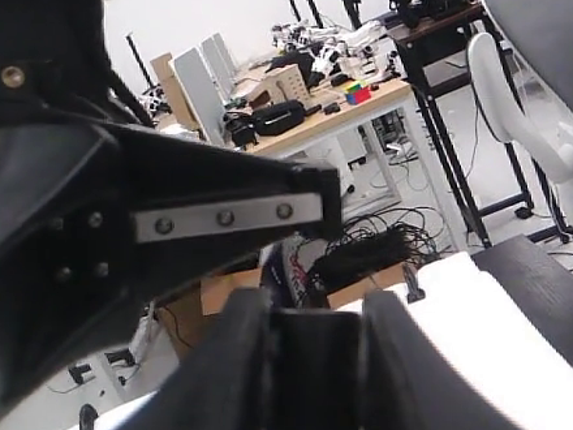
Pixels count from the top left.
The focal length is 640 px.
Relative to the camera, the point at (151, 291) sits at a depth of 6.5 in.
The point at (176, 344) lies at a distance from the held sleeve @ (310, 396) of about 93.2 in.
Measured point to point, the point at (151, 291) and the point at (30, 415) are 111.6 in apart.
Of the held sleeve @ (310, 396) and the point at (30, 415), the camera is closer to the held sleeve @ (310, 396).
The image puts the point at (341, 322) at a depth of 4.9 in.
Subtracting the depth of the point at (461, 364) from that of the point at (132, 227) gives -17.3 in.
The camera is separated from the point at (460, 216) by 95.0 in.
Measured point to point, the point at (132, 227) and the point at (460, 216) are 93.2 in apart.
